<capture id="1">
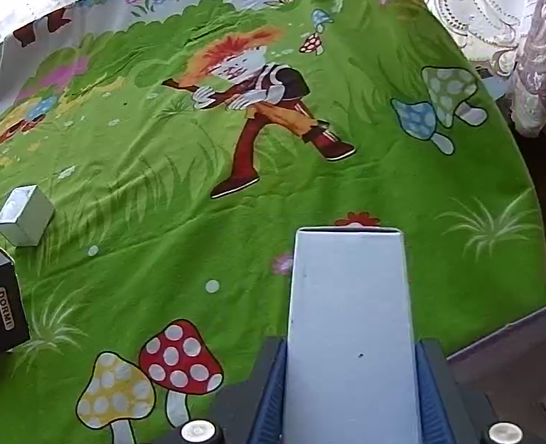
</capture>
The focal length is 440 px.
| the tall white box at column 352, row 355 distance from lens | 11 cm |
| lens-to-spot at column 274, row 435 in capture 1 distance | 9 cm |
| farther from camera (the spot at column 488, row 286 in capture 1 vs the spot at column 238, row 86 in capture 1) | the spot at column 238, row 86 in capture 1 |
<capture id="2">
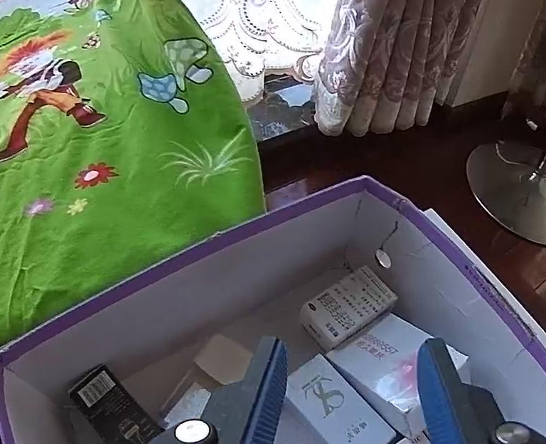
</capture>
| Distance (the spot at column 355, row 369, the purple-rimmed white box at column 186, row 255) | 14 cm |
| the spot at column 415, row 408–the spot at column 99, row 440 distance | 23 cm |
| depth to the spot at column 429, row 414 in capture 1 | 9 cm |
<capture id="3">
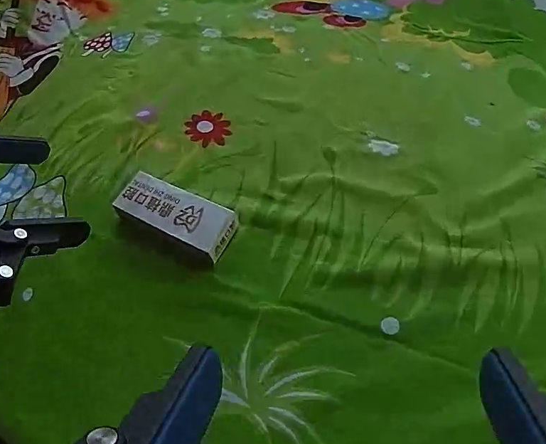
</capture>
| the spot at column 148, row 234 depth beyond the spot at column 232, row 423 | 6 cm |
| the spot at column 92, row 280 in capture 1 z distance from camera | 33 cm |
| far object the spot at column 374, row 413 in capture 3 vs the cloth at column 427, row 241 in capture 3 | the cloth at column 427, row 241 in capture 3 |
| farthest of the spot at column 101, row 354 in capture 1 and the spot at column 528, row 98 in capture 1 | the spot at column 528, row 98 in capture 1 |
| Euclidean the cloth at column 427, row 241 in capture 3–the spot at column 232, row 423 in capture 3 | 15 cm |
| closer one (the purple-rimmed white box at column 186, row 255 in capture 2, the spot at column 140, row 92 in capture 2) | the purple-rimmed white box at column 186, row 255 in capture 2 |
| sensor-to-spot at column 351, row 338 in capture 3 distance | 22 cm |
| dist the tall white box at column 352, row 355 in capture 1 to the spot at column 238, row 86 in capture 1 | 37 cm |
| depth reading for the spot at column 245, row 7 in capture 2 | 93 cm |
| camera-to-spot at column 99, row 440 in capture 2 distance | 28 cm |
